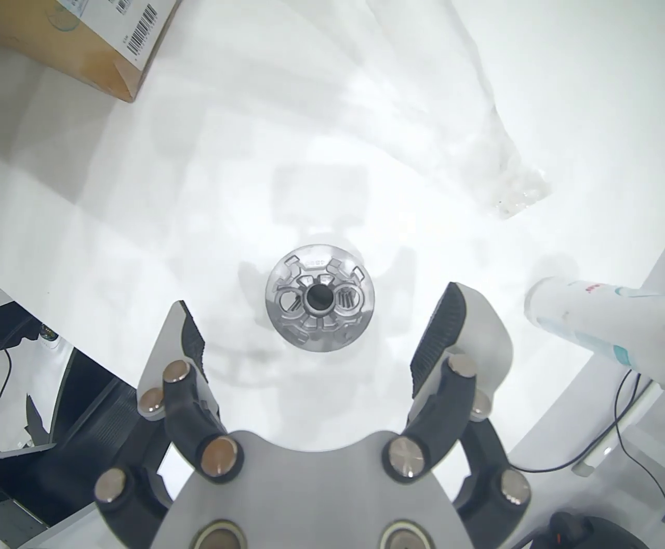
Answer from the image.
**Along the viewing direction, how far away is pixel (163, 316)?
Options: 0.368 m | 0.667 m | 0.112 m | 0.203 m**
0.203 m

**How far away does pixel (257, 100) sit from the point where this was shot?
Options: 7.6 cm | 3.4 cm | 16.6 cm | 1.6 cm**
16.6 cm

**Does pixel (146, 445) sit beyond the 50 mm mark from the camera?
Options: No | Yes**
Yes

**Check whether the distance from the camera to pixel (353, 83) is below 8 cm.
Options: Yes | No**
No

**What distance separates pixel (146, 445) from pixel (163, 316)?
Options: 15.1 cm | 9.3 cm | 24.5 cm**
15.1 cm

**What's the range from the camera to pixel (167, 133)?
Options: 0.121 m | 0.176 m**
0.176 m

